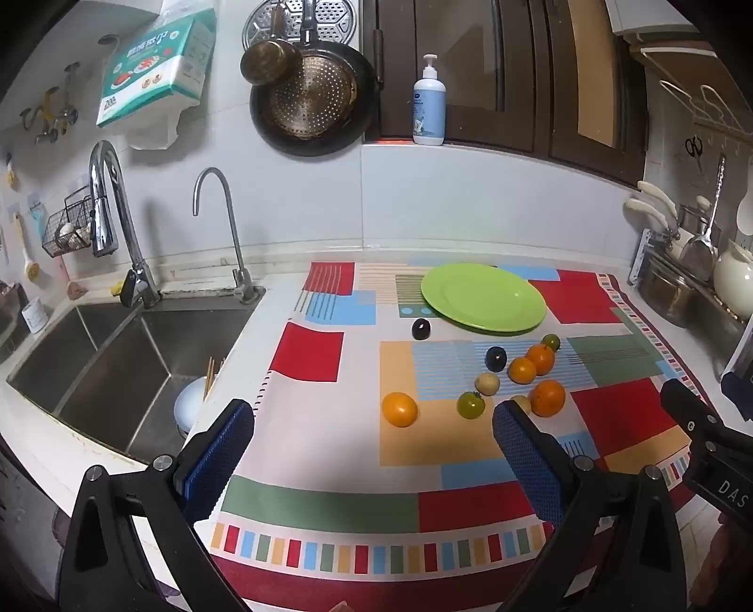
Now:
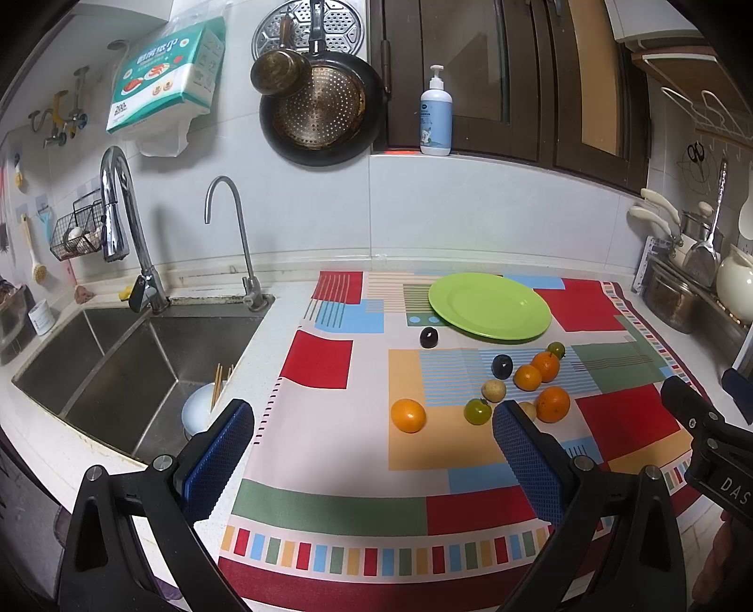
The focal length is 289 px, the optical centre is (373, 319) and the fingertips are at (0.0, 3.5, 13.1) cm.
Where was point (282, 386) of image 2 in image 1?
[272, 379]
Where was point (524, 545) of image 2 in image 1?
[519, 543]
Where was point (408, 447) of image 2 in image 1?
[399, 441]
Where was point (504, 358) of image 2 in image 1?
[498, 350]
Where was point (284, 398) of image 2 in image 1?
[274, 392]
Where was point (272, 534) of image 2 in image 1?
[262, 531]
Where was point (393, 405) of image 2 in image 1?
[384, 398]
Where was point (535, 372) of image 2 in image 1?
[529, 364]
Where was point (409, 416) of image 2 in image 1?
[401, 410]
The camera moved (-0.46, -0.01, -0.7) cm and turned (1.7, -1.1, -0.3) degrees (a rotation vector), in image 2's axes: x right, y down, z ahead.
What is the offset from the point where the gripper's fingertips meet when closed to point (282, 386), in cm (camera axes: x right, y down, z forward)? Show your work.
Match in image 1: (272, 379)
Lens distortion: small
With the camera's turn undone = (272, 379) rotated by (-1.7, 1.1, 0.3) degrees = (277, 387)
Parallax in x = 277 − 282 = -5 px, too small to triangulate
Depth by eye ≈ 31.4 cm
Right of the camera ≈ -10.4 cm
Down from the camera ≈ 7.6 cm
Offset = (right, down, depth) − fingertips = (-10.4, 7.6, 31.4) − (0.0, 3.5, 13.1) = (-10.4, 4.1, 18.3) cm
Is that point where the fingertips would close? no
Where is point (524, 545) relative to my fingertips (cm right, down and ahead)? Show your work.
Match in image 1: (519, 543)
Lens distortion: too large to triangulate
Depth by eye ≈ 16.1 cm
Right of the camera ≈ 12.7 cm
Down from the camera ≈ 18.9 cm
Offset = (right, down, depth) − fingertips = (12.7, 18.9, 16.1) − (0.0, 3.5, 13.1) = (12.7, 15.4, 3.0) cm
Is that point where the fingertips would close? no
